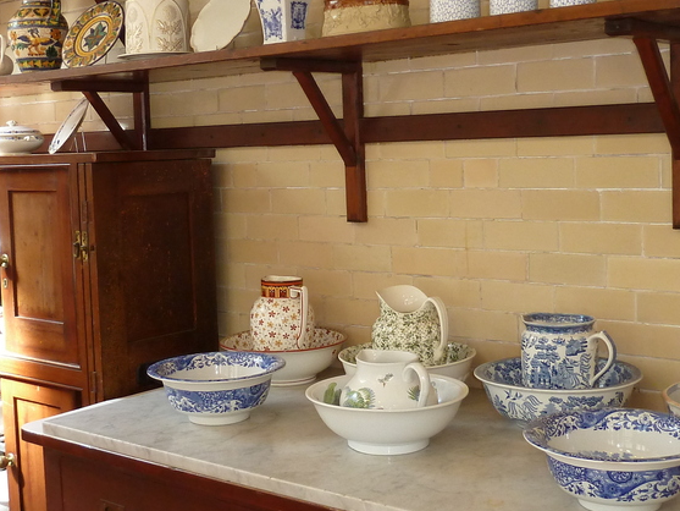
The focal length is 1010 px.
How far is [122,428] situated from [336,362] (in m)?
0.68

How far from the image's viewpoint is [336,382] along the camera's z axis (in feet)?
6.81

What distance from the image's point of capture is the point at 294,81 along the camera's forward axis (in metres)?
2.79

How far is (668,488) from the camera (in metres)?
1.56

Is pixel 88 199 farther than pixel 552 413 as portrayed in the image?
Yes

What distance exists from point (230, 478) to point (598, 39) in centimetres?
121

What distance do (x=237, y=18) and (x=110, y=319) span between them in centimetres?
86

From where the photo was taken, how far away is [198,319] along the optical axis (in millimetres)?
2957

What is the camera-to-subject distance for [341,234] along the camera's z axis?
108 inches

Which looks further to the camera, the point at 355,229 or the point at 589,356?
the point at 355,229

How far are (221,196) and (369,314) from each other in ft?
2.13

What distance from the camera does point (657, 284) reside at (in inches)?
86.5

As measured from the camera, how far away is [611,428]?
1772 mm

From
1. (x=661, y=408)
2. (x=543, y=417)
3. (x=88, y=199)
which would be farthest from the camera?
(x=88, y=199)

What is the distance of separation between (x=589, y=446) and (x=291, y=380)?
936 millimetres

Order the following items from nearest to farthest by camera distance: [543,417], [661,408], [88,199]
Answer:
[543,417] < [661,408] < [88,199]

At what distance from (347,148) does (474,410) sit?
2.53 feet

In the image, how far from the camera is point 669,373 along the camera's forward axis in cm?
221

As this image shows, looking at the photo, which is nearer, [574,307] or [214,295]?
[574,307]

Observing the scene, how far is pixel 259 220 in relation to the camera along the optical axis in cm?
293

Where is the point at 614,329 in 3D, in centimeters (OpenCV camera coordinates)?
(61, 16, 227)

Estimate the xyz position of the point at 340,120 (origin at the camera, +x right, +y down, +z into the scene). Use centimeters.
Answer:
(0, -36, 268)

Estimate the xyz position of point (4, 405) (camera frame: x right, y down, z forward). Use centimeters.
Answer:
(-99, 44, 299)
